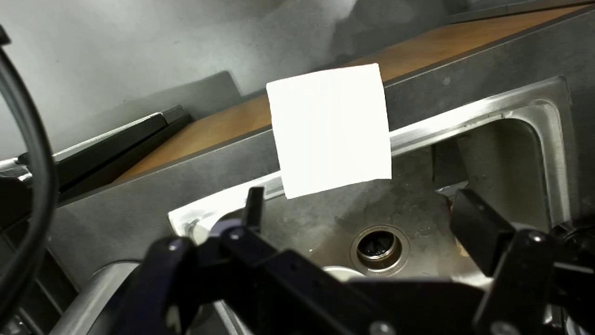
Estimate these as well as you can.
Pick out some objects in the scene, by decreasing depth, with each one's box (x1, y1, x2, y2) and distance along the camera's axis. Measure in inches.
- stainless steel sink: [169, 77, 576, 286], 19.2 in
- white paper napkin: [266, 64, 391, 199], 16.9 in

